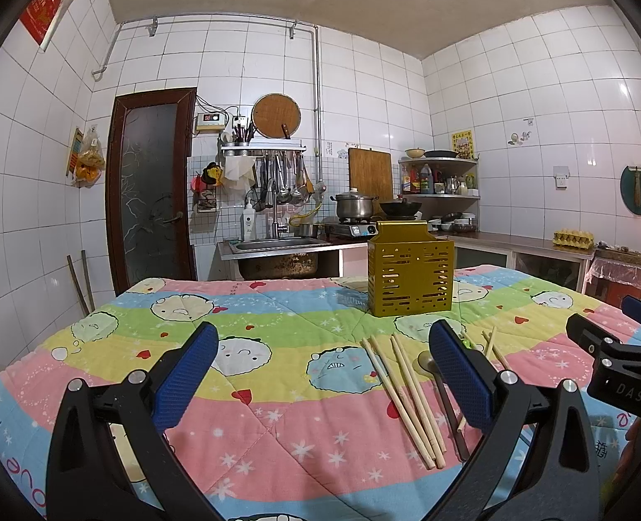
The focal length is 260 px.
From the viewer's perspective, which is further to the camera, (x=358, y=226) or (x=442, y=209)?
(x=442, y=209)

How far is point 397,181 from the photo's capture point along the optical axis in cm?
215.8

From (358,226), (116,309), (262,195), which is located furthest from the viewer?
(262,195)

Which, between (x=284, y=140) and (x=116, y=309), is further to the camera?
(x=284, y=140)

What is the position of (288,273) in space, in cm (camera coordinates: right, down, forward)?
(-16.7, 7.1, 135.1)

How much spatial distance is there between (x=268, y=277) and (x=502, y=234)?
6.061 ft

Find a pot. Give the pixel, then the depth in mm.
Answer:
(353, 206), 1577 mm

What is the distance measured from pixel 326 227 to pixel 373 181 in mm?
660

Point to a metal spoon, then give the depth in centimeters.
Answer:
[440, 393], 21.7 centimeters

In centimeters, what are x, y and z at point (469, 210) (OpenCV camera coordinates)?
(138.1, -44.8, 205.1)

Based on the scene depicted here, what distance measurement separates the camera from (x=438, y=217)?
7.640 ft

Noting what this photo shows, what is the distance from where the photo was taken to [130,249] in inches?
55.18

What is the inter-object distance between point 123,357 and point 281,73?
205.6cm

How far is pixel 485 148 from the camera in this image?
1.761 metres

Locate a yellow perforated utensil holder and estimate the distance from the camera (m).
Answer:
[409,273], 0.421 m

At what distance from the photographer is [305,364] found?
0.970 feet

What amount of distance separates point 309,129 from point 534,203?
1.868 m

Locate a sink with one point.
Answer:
(280,245)

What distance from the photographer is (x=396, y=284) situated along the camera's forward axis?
1.393ft

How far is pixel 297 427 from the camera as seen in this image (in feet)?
0.630

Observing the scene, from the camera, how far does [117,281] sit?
1.374m

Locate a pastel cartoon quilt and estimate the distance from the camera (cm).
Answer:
(280, 423), 19.7 cm
